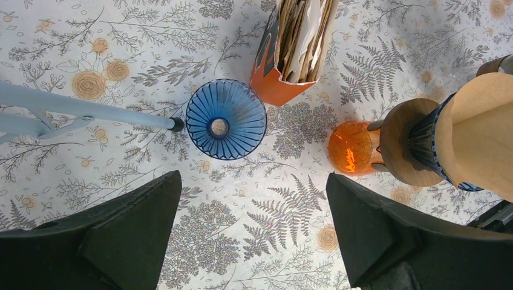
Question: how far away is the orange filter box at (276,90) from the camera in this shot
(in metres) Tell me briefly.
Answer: Depth: 0.313 metres.

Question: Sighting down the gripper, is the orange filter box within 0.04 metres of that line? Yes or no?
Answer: no

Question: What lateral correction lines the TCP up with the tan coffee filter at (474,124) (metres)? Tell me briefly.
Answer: 0.222 metres right, approximately.

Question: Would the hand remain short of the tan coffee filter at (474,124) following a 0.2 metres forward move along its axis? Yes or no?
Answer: no

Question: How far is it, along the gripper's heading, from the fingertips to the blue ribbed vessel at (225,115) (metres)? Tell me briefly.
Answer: Close to 0.187 metres.

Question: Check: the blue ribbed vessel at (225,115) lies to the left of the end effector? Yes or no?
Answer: yes

